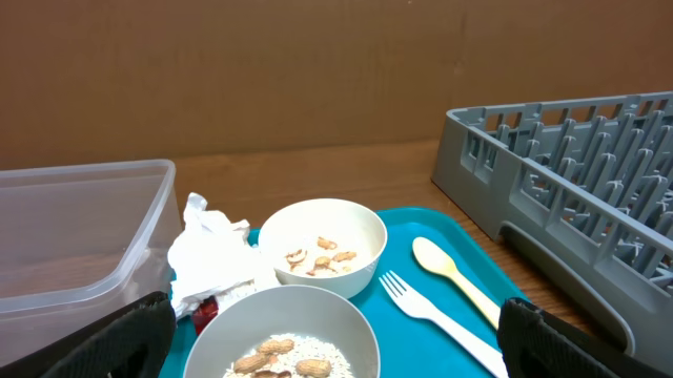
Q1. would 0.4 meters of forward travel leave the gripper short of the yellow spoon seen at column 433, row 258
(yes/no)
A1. No.

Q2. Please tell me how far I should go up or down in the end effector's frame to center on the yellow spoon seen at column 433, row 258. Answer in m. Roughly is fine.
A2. 0.14 meters down.

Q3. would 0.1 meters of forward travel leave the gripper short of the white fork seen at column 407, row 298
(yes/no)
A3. Yes.

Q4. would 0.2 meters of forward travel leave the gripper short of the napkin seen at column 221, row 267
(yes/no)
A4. No.

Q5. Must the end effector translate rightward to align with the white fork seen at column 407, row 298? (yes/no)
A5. Yes.

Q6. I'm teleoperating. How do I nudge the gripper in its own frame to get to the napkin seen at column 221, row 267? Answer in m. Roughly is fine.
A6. 0.09 meters left, 0.10 meters down, 0.15 meters forward.

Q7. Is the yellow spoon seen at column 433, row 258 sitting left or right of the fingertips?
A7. Right.

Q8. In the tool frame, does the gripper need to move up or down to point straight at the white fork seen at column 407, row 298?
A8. Down.

